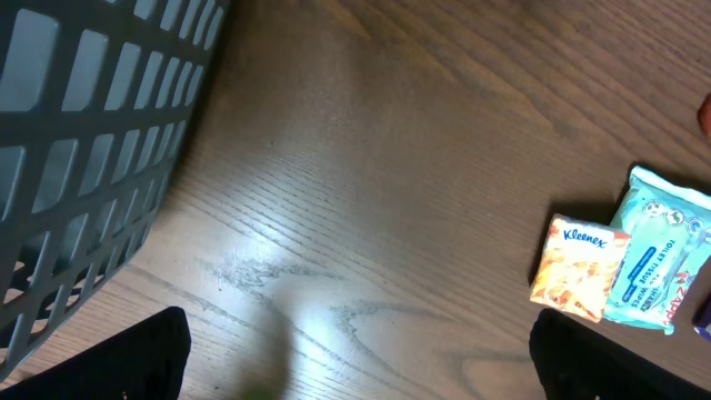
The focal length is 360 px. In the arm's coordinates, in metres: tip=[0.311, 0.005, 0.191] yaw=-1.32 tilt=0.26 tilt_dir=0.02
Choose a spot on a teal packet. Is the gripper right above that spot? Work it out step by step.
Teal packet: at (662, 216)
Spot straight below the gripper: (341, 192)
Gap right in the image ≈ 0.254 m
Gap up in the image ≈ -0.013 m
Image right, in the arm's axes = (cos(yaw), sin(yaw)) = (cos(-1.32), sin(-1.32)) = (0.248, -0.969)
Image up, in the arm's axes = (-sin(yaw), cos(yaw)) = (0.969, 0.248)
Move = gap right * image right + gap up * image up = 0.254 * (0.248, -0.969) + (-0.013) * (0.969, 0.248) = (0.050, -0.249) m
Target = tip + move = (0.311, 0.005) + (0.050, -0.249) = (0.361, -0.244) m
Length of the move = sqrt(0.050^2 + (-0.249)^2) = 0.254 m
Lined up (within 0.02 m)? 0.254 >= 0.02, so no
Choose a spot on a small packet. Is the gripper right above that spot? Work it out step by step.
Small packet: at (586, 246)
Spot straight below the gripper: (341, 192)
Gap right in the image ≈ 0.191 m
Gap up in the image ≈ -0.037 m
Image right, in the arm's axes = (cos(yaw), sin(yaw)) = (cos(-1.32), sin(-1.32)) = (0.248, -0.969)
Image up, in the arm's axes = (-sin(yaw), cos(yaw)) = (0.969, 0.248)
Move = gap right * image right + gap up * image up = 0.191 * (0.248, -0.969) + (-0.037) * (0.969, 0.248) = (0.012, -0.194) m
Target = tip + move = (0.311, 0.005) + (0.012, -0.194) = (0.323, -0.189) m
Length of the move = sqrt(0.012^2 + (-0.194)^2) = 0.194 m
Lined up (within 0.02 m)? 0.194 >= 0.02, so no
